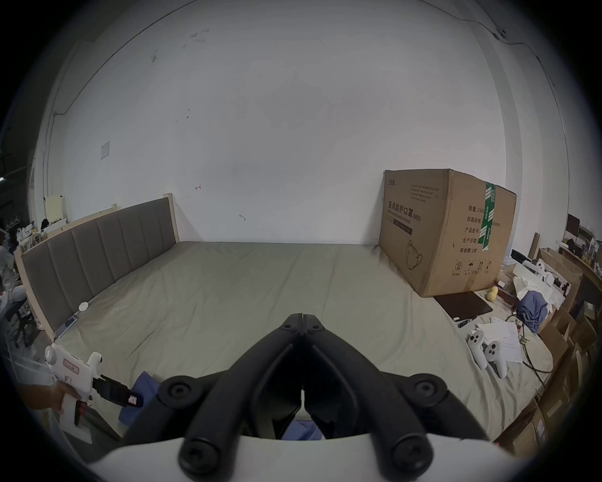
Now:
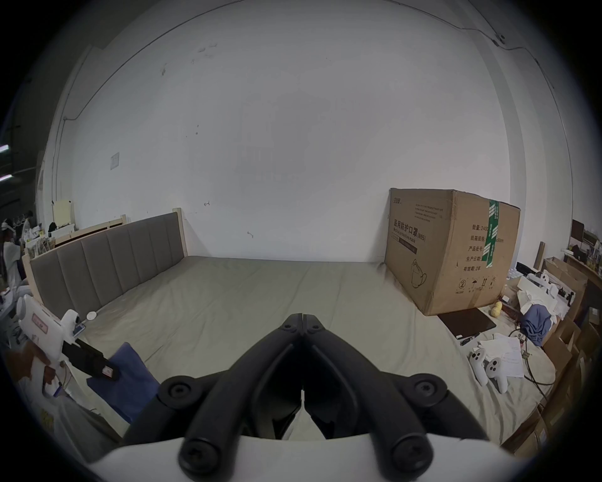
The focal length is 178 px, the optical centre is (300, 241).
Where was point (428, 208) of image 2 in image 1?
[424, 189]
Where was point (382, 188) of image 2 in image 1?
[376, 170]
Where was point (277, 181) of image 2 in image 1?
[268, 163]
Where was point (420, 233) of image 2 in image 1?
[415, 214]
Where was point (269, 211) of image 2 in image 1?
[261, 193]
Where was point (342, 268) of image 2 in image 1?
[336, 250]
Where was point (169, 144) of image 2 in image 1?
[160, 130]
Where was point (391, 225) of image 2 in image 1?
[386, 207]
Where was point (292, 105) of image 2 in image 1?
[285, 86]
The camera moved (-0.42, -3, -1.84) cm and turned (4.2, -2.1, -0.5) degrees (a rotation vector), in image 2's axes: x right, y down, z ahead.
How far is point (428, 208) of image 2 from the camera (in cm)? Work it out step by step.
Match in image 1: (424, 189)
Lens distortion: too large to triangulate
Depth by eye: about 61.2 cm
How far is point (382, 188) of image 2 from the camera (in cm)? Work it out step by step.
Match in image 1: (376, 170)
Lens distortion: too large to triangulate
Depth by eye: about 103.2 cm
